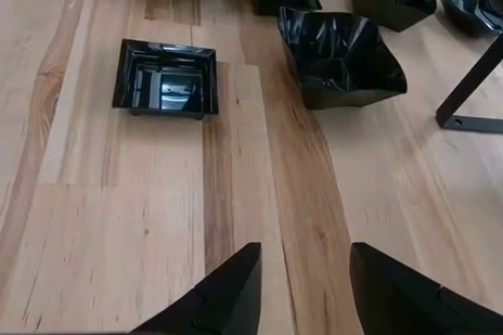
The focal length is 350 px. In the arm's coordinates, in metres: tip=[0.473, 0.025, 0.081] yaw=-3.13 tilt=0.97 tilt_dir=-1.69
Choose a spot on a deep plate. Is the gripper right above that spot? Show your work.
Deep plate: pixel (340, 54)
Going straight down, the gripper lands at: (266, 325)
Offset right in the picture ≈ 0.053 m
Offset up in the picture ≈ 0.214 m
Picture right, in the arm's axes = (cos(yaw), sin(yaw)) = (cos(-3.13), sin(-3.13)) = (-1.000, -0.012)
Picture up, in the arm's axes = (-sin(yaw), cos(yaw)) = (0.012, -1.000)
Move = offset right * picture right + offset up * picture up = 0.053 * (-1.000, -0.012) + 0.214 * (0.012, -1.000) = (-0.050, -0.215) m
Target = tip + move = (0.473, 0.025) + (-0.050, -0.215) = (0.423, -0.190) m
Distance to move = sqrt((-0.050)^2 + (-0.215)^2) = 0.221 m
Lined up (within 0.02 m)? 0.221 >= 0.02, so no
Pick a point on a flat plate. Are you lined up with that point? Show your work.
Flat plate: pixel (166, 78)
Going straight down, the gripper lands at: (266, 325)
Offset right in the picture ≈ -0.074 m
Offset up in the picture ≈ 0.151 m
Picture right, in the arm's axes = (cos(yaw), sin(yaw)) = (cos(-3.13), sin(-3.13)) = (-1.000, -0.012)
Picture up, in the arm's axes = (-sin(yaw), cos(yaw)) = (0.012, -1.000)
Move = offset right * picture right + offset up * picture up = -0.074 * (-1.000, -0.012) + 0.151 * (0.012, -1.000) = (0.076, -0.150) m
Target = tip + move = (0.473, 0.025) + (0.076, -0.150) = (0.549, -0.125) m
Distance to move = sqrt(0.076^2 + (-0.150)^2) = 0.168 m
Lined up (within 0.02 m)? 0.168 >= 0.02, so no
